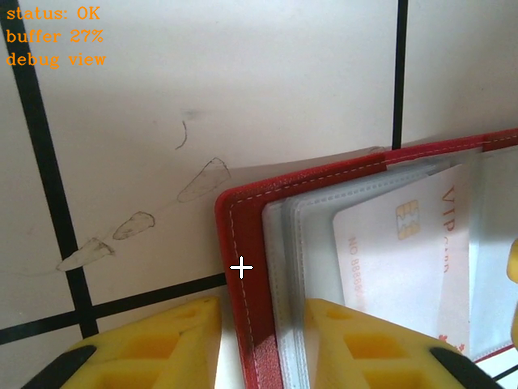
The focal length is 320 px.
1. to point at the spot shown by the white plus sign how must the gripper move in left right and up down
left 0.006 meters, up 0.017 meters
